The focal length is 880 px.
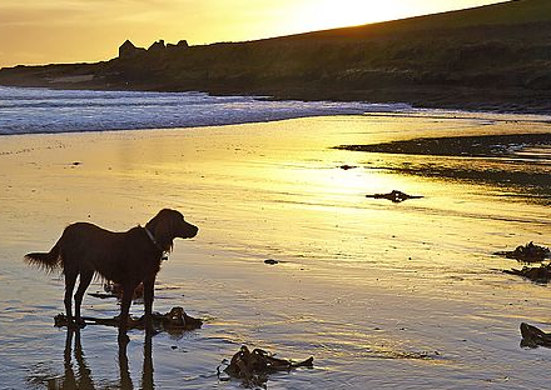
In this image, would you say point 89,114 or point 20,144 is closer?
point 20,144

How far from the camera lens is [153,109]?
50.0 metres

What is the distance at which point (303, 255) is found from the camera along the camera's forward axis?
10427mm

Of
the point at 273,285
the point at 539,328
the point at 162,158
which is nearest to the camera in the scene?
the point at 539,328

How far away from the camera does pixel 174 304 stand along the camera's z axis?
330 inches

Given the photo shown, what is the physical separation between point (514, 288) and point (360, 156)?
15.4 metres

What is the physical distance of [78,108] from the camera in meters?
48.4

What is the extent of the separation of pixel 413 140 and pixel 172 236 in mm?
23463

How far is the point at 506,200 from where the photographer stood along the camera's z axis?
15420 millimetres

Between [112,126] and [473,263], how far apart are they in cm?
2718

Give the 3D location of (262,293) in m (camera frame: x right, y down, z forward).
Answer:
(-0.13, 0.97, 8.69)

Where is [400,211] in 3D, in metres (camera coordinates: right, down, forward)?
(1.97, 0.27, 13.87)

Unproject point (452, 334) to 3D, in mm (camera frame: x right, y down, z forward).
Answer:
(1483, 1169, 7335)

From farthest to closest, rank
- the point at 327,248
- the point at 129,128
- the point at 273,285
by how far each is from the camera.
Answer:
the point at 129,128 → the point at 327,248 → the point at 273,285

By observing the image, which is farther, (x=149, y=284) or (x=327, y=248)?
(x=327, y=248)

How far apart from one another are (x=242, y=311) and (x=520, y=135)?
27557mm

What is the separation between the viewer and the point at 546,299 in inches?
335

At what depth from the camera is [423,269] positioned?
31.9ft

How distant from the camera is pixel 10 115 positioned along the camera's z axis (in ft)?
127

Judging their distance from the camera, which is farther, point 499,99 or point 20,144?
point 499,99

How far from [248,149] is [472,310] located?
18257mm

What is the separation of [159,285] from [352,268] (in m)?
2.16

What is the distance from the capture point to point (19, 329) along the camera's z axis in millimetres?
7413
